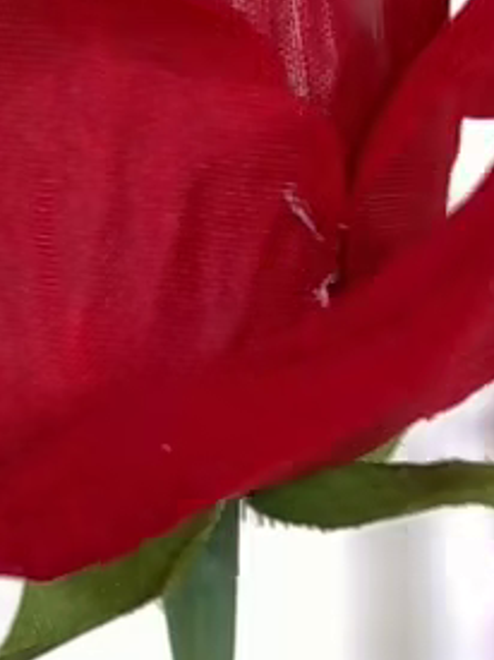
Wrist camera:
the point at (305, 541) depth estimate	25.0 cm
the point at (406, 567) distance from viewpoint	24.6 cm
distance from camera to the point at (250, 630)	24.8 cm
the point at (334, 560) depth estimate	24.8 cm
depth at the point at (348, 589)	24.7 cm
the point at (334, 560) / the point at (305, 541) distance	0.9 cm
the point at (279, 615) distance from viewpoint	24.8 cm
